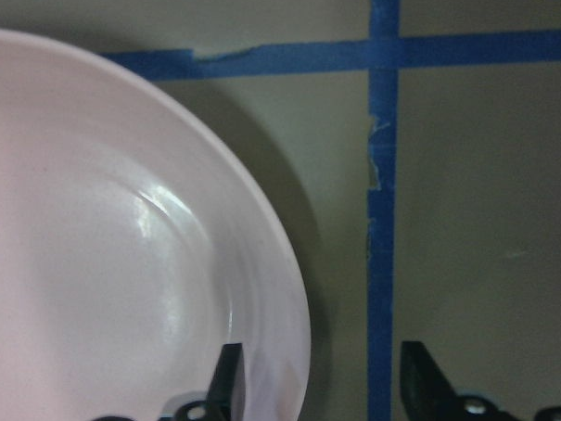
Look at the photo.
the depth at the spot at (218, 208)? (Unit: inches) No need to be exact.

6

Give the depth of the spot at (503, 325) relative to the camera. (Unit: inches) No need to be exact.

7

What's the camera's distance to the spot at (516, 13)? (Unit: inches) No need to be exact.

5

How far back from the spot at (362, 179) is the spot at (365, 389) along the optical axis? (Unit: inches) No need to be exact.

1

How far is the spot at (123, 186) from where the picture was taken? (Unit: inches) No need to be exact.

6

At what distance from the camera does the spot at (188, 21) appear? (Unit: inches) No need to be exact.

6

